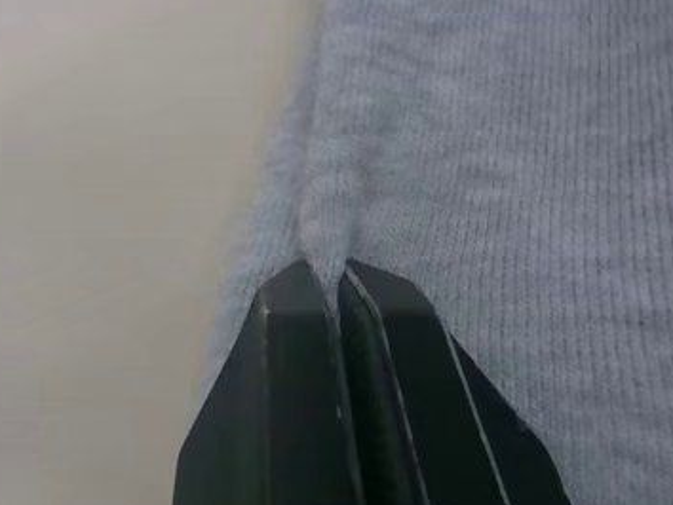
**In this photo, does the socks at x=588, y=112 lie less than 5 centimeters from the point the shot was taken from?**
No

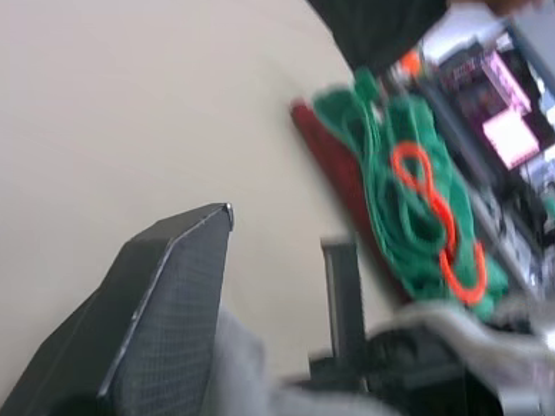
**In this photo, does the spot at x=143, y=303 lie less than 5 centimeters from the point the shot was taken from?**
No

